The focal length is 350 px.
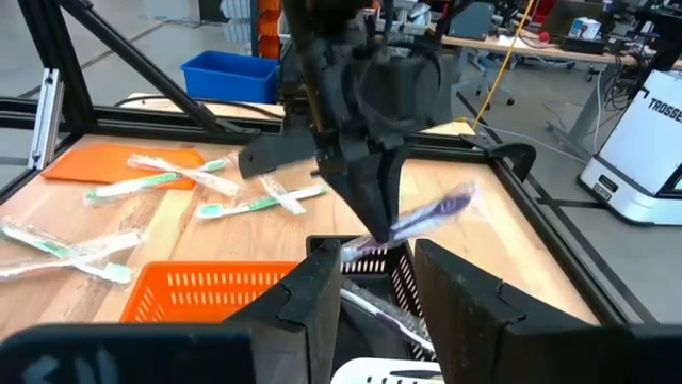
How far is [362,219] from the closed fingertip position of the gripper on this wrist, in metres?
0.160

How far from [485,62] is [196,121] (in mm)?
3797

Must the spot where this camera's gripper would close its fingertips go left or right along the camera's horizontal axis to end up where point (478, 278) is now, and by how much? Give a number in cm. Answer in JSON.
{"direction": "right", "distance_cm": 2.0}

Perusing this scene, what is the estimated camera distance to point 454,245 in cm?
46.0

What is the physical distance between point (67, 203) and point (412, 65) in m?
0.472

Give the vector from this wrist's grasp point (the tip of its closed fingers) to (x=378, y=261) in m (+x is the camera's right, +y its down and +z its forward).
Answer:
(0.031, 0.060, 0.288)

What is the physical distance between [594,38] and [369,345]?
265.2cm

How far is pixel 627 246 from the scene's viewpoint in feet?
6.063

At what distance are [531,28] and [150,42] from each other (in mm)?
3302

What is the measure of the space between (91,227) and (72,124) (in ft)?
0.845

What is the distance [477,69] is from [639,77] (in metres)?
1.749

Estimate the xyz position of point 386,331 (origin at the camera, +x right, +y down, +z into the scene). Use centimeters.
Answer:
(4.4, 13.9, 34.8)

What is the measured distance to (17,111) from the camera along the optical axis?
1.944 feet

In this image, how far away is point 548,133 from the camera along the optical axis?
2.954 meters

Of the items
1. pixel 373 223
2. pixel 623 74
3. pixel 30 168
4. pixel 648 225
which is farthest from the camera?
pixel 623 74

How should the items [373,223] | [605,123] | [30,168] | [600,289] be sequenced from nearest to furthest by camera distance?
[373,223]
[600,289]
[30,168]
[605,123]

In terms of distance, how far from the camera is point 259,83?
203.8 centimetres

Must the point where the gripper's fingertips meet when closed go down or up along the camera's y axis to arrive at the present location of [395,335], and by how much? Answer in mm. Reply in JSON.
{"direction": "down", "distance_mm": 124}

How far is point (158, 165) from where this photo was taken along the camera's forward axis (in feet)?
1.683

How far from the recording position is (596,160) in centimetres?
221.5

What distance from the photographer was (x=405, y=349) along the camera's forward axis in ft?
1.096

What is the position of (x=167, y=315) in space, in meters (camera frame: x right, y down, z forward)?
(-0.167, 0.116, 0.328)

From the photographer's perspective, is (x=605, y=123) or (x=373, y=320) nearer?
(x=373, y=320)

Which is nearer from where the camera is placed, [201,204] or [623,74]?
[201,204]

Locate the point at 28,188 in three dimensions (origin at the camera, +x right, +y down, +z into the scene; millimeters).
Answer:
(-418, -8, 453)

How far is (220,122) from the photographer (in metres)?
0.590
